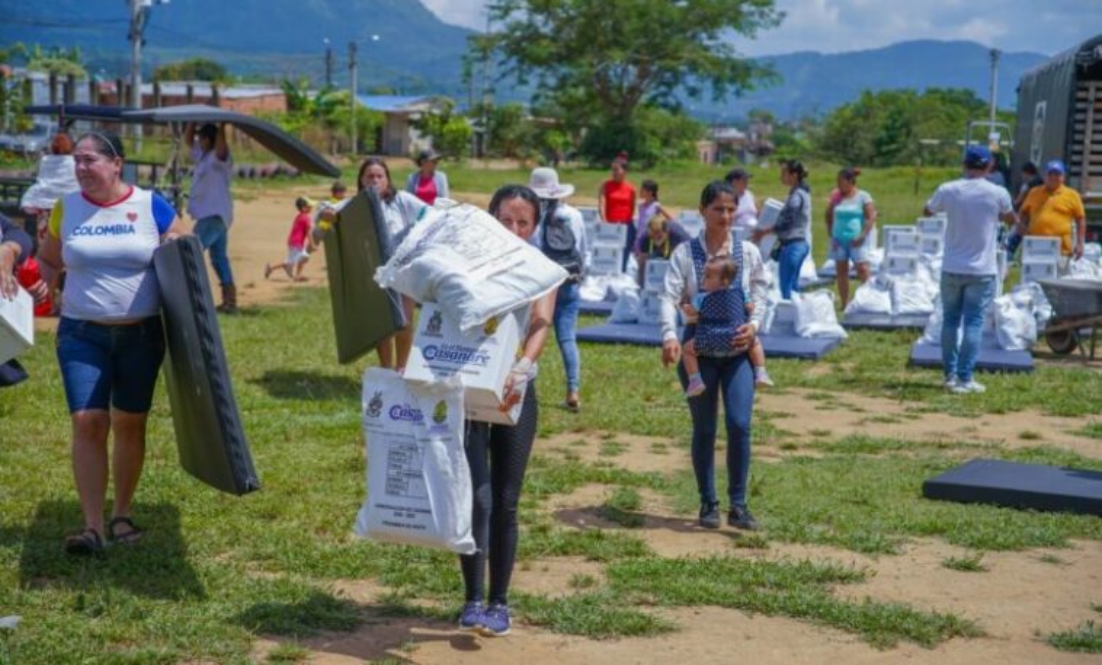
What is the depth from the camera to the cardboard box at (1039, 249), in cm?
1570.3
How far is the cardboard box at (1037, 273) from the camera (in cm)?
1575.0
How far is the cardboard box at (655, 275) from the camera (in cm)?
1548.8
